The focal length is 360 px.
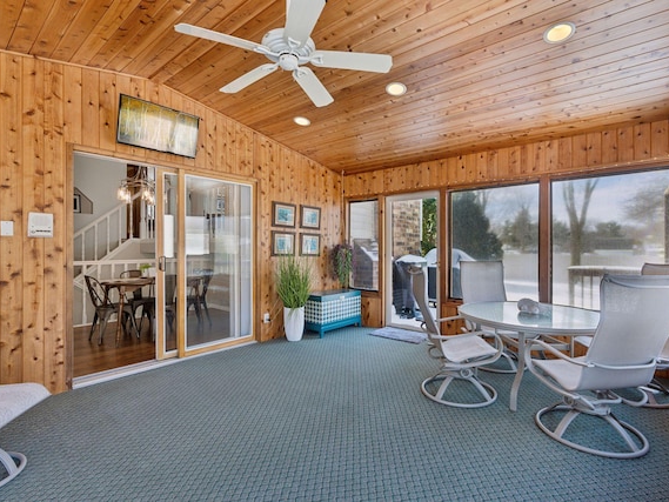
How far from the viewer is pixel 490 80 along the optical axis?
120 inches

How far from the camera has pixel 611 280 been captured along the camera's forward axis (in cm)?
197

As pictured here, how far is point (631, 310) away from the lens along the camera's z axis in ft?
6.50

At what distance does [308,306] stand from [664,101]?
4379 mm

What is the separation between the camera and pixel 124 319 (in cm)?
516

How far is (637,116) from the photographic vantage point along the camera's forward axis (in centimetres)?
329

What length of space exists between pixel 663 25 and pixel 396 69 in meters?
1.79

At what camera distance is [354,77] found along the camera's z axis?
3267 mm

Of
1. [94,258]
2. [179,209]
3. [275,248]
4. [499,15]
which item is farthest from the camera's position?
[94,258]

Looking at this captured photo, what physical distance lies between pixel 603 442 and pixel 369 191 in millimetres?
4198

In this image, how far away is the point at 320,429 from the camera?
2.46m

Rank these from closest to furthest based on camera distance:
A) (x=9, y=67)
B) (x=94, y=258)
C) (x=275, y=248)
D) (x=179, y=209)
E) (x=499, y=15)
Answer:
(x=499, y=15)
(x=9, y=67)
(x=179, y=209)
(x=275, y=248)
(x=94, y=258)

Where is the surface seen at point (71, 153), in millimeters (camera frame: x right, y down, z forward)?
(-2331, -866, 3263)

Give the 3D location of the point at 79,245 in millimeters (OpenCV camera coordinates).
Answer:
(-4367, -102, 6306)

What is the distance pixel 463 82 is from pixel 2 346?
4.41 m

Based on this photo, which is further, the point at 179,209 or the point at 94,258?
the point at 94,258

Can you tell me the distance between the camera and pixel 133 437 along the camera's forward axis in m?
2.41

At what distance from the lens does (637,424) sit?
8.08ft

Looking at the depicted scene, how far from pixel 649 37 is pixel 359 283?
442cm

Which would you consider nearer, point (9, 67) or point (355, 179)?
point (9, 67)

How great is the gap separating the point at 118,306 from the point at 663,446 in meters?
5.57

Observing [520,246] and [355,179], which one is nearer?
[520,246]

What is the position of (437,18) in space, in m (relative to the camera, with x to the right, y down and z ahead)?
(0.72, -1.60, 2.46)
